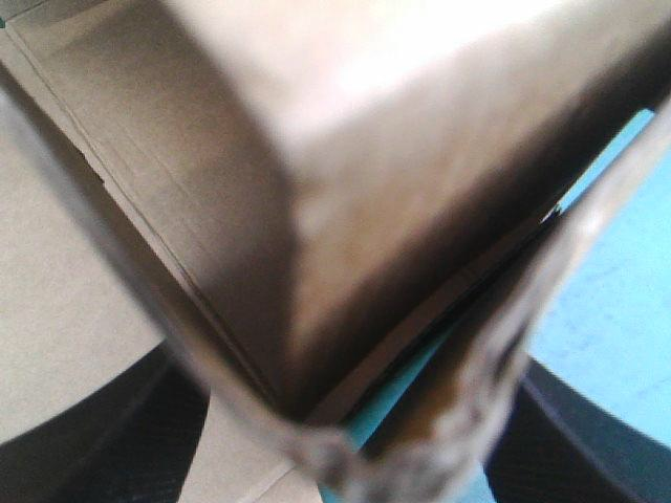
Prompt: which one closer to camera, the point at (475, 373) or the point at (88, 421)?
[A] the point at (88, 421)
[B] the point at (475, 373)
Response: A

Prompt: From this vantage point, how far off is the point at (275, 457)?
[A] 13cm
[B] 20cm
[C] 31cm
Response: B

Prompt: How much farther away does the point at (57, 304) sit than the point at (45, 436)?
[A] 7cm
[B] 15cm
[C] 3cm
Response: B

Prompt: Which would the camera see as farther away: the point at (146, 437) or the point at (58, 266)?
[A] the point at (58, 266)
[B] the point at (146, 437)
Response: A

